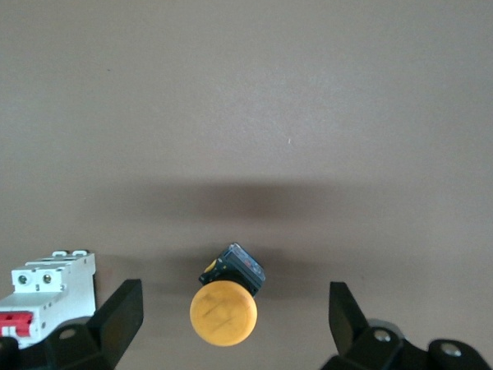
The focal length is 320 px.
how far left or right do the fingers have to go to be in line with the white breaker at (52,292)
Roughly 5.2 inches left.
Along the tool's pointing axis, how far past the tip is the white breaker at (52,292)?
Something like 2.1 inches.
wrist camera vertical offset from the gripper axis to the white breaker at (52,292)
A correction of 1.1 inches down.
